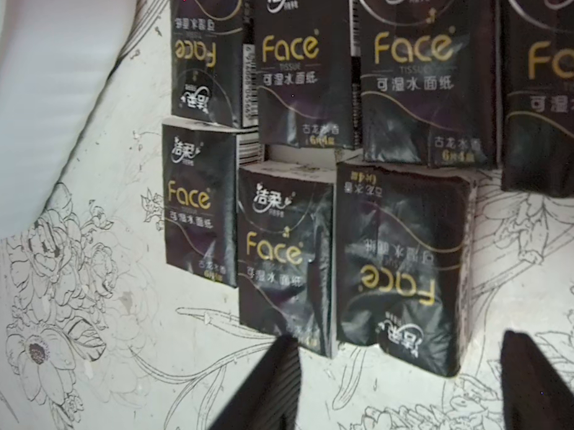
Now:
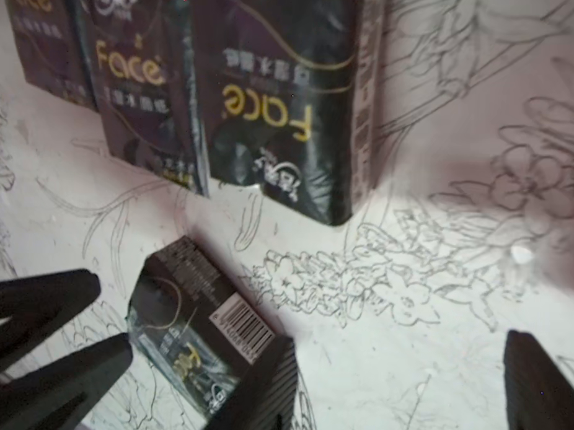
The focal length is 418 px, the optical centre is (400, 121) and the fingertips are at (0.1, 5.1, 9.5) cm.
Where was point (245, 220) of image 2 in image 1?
[345, 377]
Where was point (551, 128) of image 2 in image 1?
out of view
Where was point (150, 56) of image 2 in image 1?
[295, 243]
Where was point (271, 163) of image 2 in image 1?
[395, 325]
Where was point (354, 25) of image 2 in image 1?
[463, 219]
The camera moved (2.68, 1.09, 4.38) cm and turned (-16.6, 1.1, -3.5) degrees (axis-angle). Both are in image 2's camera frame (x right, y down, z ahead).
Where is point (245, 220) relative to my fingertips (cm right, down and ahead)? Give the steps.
Match in image 1: (345, 377)
Lens distortion: small
Corrected for the turn = (345, 377) rotated by (16.6, -1.1, 3.5) degrees = (333, 229)
Shift in x = 333 - 245 = 88 px
Pixels from centre = 333 - 400 = -67 px
Depth = (focal length * move right - pixels from centre * move ahead) / shift = (418 * 2.68 - (-67) * 4.38) / 88 = (1120.24 - (-293.46)) / 88 = 1413.7 / 88 = 16.1 cm
Right of the camera: about -6.0 cm
Down from the camera: about 3.5 cm
Offset = (right, down, depth) - fingertips = (-6.0, 3.5, 16.1) - (0.1, 5.1, 9.5) = (-6.1, -1.6, 6.6) cm
Between the fingers? no
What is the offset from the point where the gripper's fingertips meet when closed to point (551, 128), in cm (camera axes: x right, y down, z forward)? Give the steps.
Match in image 1: out of view, so can't triangulate
Depth: about 9.8 cm
Right of the camera = (x - centre x) * depth / focal length = (551 - 400) * 9.8 / 418 = 3.5 cm
Down from the camera = (y - centre y) * depth / focal length = (128 - 121) * 9.8 / 418 = 0.2 cm
Offset = (right, down, depth) - fingertips = (3.5, 0.2, 9.8) - (0.1, 5.1, 9.5) = (3.4, -4.9, 0.3) cm
Between the fingers? no
